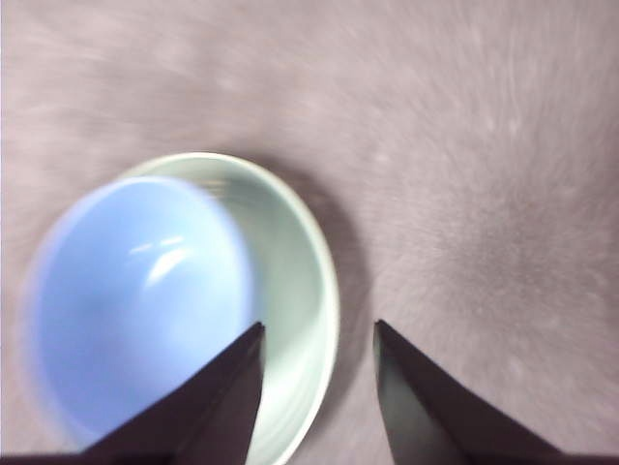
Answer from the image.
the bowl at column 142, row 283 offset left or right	0.111 m left
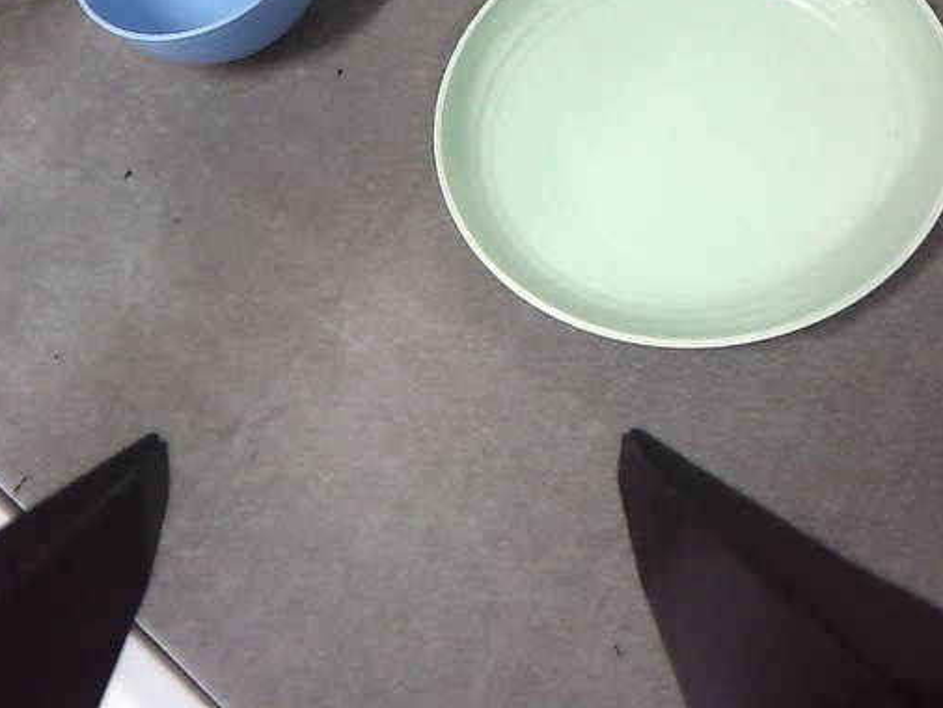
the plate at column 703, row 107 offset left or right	0.131 m right
